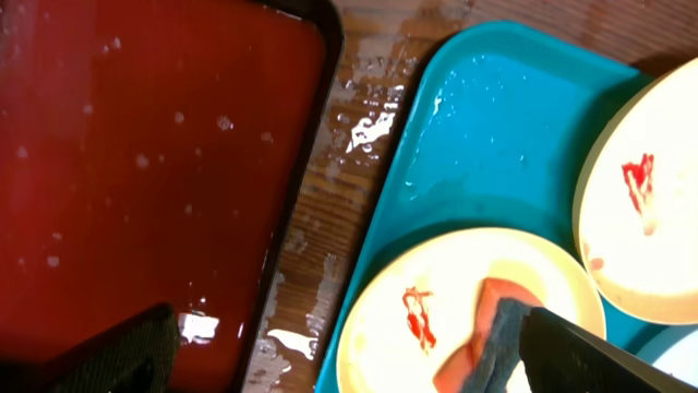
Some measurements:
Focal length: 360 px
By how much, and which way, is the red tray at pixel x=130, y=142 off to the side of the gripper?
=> Left by 0.130 meters
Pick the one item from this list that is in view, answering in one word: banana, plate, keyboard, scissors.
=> Plate
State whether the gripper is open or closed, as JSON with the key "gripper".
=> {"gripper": "open"}
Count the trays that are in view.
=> Two trays
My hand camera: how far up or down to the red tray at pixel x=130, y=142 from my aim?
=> Up by 0.010 meters
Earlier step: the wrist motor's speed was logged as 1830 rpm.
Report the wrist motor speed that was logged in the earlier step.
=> 1830 rpm
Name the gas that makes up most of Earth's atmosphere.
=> Nitrogen
